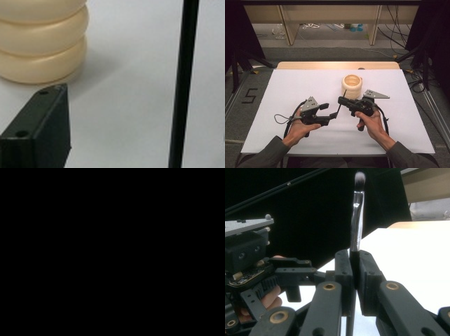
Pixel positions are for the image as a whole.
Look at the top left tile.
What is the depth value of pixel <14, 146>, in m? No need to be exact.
0.07 m.
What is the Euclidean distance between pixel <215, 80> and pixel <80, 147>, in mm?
174 mm.
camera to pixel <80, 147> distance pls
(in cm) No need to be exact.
24 cm.
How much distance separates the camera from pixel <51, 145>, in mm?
85 mm.
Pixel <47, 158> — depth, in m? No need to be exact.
0.08 m.
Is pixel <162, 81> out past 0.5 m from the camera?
No.
